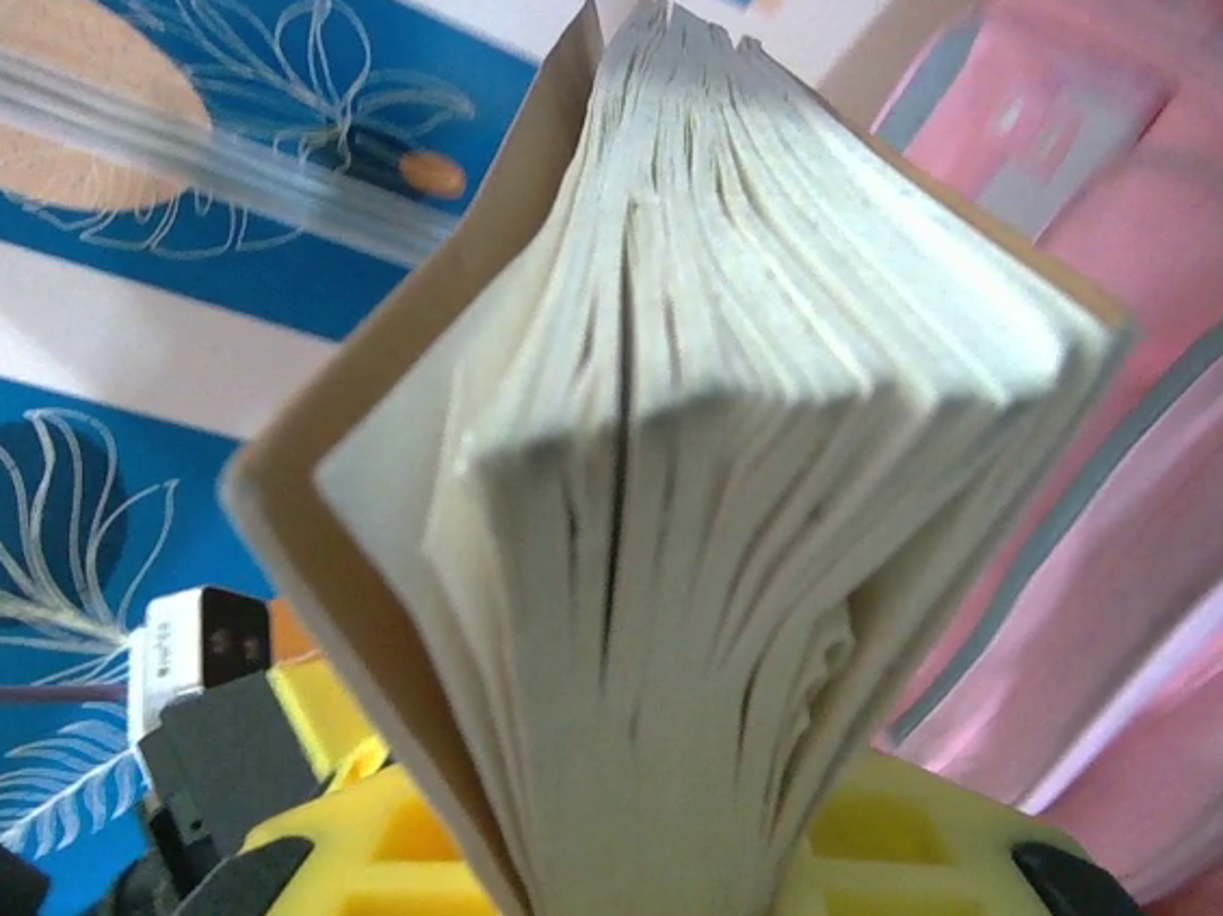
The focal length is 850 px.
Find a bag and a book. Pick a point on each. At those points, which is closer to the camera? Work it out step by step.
Bag: pixel (1137, 102), depth ~ 30.0 cm
Book: pixel (685, 466), depth ~ 5.3 cm
Comparison: 5.3 < 30.0
Closer to the camera: book
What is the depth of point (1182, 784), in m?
0.22
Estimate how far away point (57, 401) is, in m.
0.67
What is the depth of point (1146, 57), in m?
0.31
